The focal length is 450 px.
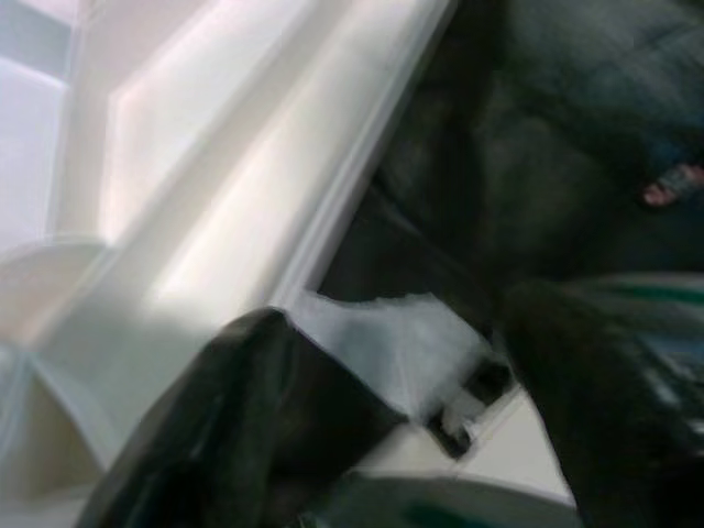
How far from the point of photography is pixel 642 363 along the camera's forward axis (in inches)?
2.50

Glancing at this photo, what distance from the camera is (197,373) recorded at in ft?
0.226

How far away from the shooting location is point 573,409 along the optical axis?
74 mm

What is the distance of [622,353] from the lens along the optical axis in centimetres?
6.5

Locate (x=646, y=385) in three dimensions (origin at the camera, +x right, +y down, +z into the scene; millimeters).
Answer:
(40, 17, 61)

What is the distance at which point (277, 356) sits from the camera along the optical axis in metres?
0.088

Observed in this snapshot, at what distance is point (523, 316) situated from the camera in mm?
91

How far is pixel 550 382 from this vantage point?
3.23 inches

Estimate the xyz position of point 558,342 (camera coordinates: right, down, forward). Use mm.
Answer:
(35, 14, 78)

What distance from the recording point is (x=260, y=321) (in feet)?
0.284

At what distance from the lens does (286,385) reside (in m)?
0.101
